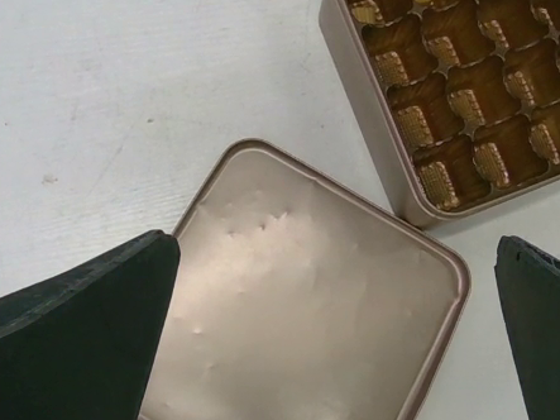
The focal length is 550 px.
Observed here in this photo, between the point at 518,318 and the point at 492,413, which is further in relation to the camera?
the point at 492,413

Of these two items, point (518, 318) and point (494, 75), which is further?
point (494, 75)

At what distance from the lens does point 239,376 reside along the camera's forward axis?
0.35 metres

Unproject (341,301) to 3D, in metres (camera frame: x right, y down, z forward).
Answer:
(0.041, 0.059, 0.355)

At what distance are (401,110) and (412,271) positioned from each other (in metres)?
0.11

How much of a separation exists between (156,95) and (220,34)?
6.2 centimetres

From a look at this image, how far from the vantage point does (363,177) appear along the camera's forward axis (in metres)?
0.37

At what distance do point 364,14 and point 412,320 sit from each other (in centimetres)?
20.9

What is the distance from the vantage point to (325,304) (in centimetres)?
35.4

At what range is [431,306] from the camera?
35.6cm

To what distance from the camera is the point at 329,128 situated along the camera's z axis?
0.38 metres

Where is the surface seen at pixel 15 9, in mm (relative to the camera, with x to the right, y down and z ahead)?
(-173, -133, 380)

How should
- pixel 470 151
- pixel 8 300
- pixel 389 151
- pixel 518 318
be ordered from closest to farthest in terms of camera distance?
pixel 8 300 → pixel 518 318 → pixel 389 151 → pixel 470 151

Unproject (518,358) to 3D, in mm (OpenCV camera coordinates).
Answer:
(56, 35, 123)

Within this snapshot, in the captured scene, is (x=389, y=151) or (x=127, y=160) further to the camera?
(x=127, y=160)

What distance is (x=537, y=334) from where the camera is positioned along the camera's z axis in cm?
11.1

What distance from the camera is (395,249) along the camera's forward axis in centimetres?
36.1

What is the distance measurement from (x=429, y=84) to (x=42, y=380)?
1.052 ft

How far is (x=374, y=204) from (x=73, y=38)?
229 mm

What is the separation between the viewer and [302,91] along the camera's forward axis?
37.9 cm

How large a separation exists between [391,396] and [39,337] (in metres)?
0.29

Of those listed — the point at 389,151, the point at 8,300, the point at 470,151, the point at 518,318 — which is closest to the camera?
the point at 8,300

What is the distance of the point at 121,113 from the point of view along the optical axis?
372 millimetres
